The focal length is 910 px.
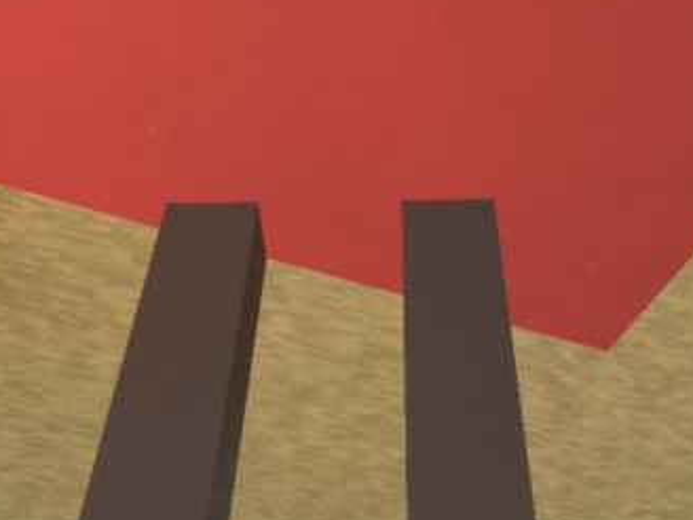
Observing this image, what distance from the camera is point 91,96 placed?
1.421 feet

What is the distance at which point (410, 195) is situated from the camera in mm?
472

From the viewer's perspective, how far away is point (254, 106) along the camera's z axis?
17.10 inches

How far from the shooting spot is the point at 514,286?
0.520 m

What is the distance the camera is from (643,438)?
2.141 metres

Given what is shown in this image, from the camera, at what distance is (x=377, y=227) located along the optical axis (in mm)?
489

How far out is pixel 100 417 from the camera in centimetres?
212.9
